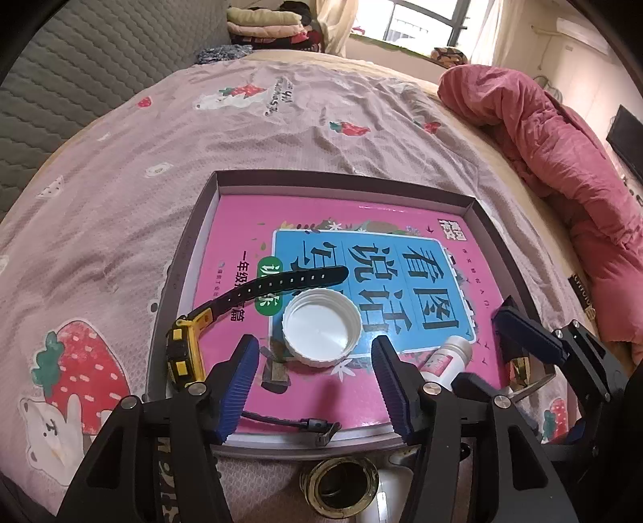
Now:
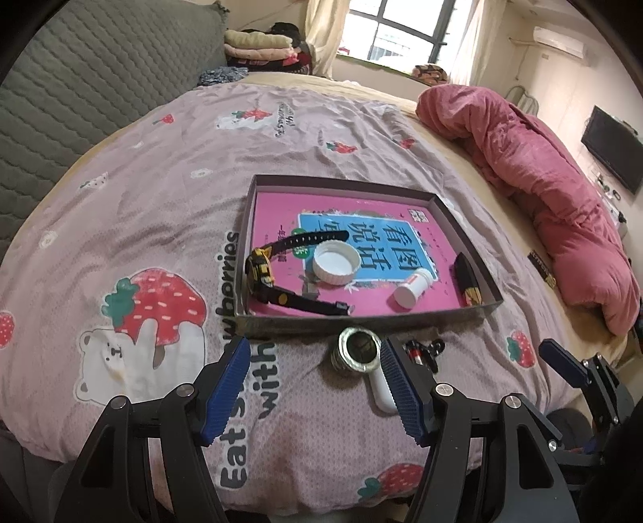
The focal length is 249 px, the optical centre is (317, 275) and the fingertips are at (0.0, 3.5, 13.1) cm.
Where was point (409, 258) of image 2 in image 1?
[439, 307]
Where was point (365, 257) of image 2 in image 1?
[373, 310]
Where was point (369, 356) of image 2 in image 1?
[354, 497]
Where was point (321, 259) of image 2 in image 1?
[296, 324]
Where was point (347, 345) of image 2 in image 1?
[319, 488]
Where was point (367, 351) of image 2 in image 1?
[348, 492]
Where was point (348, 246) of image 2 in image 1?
[343, 297]
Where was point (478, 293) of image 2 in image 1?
[526, 367]
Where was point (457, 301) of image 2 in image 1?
[497, 374]
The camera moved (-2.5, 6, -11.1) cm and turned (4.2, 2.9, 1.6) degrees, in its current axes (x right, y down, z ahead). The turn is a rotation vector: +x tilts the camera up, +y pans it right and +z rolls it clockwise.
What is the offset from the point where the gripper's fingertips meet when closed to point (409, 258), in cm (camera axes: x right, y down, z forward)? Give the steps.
Same point in image 1: (439, 307)
Lens distortion: small
Without the rotation = (439, 307) rotated by (-4.2, -2.9, -1.6) degrees = (426, 322)
Shift in y = 322 - 258 = 64 px
Pixels from centre = 322 - 275 = 47 px
Depth = (focal length * move down - pixels from centre * move ahead) / shift = (249 * 6 - 47 * (-11.1)) / 64 = (1494 - (-521.7)) / 64 = 2015.7 / 64 = 31.5 cm
Right of the camera ≈ 12.3 cm
Down from the camera ≈ -2.2 cm
From the fingertips = (right, down, depth) - fingertips = (12.3, -2.2, 31.5) - (0.0, 3.5, 13.1) = (12.3, -5.7, 18.4) cm
Would closing now pinch that exact spot? no
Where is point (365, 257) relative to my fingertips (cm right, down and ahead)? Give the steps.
Same point in image 1: (373, 310)
Lens distortion: small
Without the rotation = (373, 310) rotated by (-4.2, -2.9, -1.6) degrees = (362, 327)
Shift in y = 327 - 257 = 70 px
Pixels from centre = 327 - 275 = 52 px
Depth = (focal length * move down - pixels from centre * move ahead) / shift = (249 * 6 - 52 * (-11.1)) / 70 = (1494 - (-577.2)) / 70 = 2071.2 / 70 = 29.6 cm
Right of the camera ≈ 5.9 cm
Down from the camera ≈ -2.2 cm
From the fingertips = (right, down, depth) - fingertips = (5.9, -2.2, 29.6) - (0.0, 3.5, 13.1) = (5.9, -5.7, 16.5) cm
Would closing now pinch that exact spot? no
